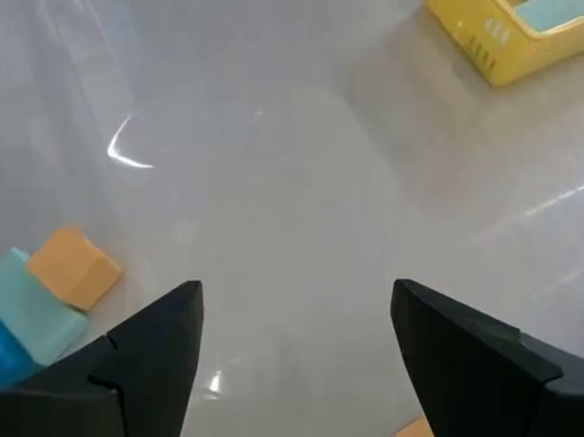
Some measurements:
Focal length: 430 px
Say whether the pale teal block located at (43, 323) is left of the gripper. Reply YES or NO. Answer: YES
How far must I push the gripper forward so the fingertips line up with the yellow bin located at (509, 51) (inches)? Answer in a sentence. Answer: The approach depth from the fingertips to the yellow bin located at (509, 51) is about 6.4 in.
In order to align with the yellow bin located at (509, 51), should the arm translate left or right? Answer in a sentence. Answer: Horizontally, the yellow bin located at (509, 51) is offset from the gripper to the right.
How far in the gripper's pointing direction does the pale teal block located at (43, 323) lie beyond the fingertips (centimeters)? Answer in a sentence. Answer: The along-axis distance from the fingertips to the pale teal block located at (43, 323) works out to 8.5 cm.
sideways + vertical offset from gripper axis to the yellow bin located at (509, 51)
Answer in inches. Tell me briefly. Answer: Shift 5.0 in to the right and 2.6 in up.
